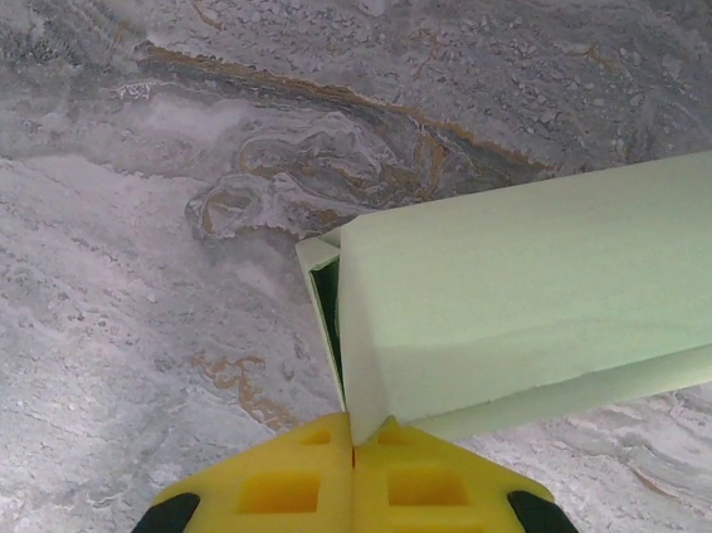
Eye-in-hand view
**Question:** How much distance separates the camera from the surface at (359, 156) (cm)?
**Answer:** 19.1

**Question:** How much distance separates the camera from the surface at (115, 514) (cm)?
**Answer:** 19.0

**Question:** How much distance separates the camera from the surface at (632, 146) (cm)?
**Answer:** 20.4

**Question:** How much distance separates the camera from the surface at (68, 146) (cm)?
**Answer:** 17.9

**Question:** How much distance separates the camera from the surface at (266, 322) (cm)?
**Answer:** 19.2

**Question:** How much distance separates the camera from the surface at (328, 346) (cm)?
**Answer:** 18.9

